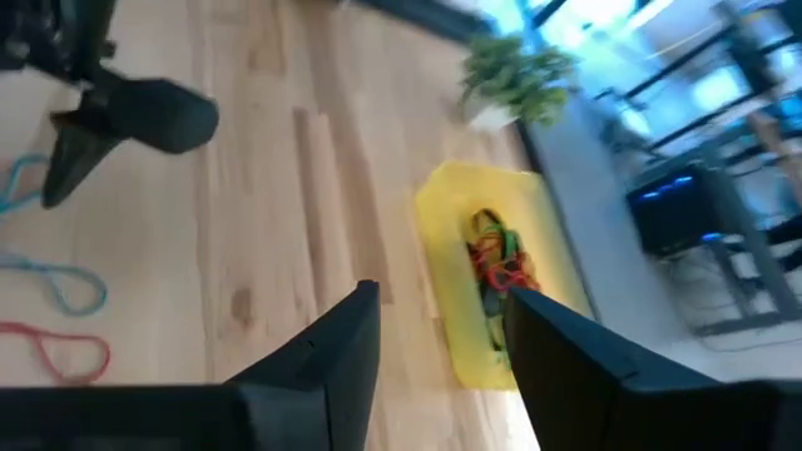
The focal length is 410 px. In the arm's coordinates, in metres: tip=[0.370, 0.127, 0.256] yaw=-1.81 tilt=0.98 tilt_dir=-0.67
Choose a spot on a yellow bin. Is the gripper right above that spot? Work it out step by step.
Yellow bin: pixel (458, 269)
Spot straight below the gripper: (243, 391)
Error right in the image ≈ 0.188 m
Error up in the image ≈ 0.129 m
Image right, in the arm's axes = (cos(yaw), sin(yaw)) = (cos(-1.81), sin(-1.81)) = (-0.237, -0.972)
Image up, in the arm's axes = (-sin(yaw), cos(yaw)) = (0.972, -0.237)
Move = error right × image right + error up × image up = 0.188 × (-0.237, -0.972) + 0.129 × (0.972, -0.237) = (0.081, -0.213) m
Target = tip + move = (0.370, 0.127) + (0.081, -0.213) = (0.451, -0.086) m
Length of the move = √(0.081² + (-0.213)²) = 0.228 m
Lined up (within 0.02 m)? 0.228 ≥ 0.02, so no
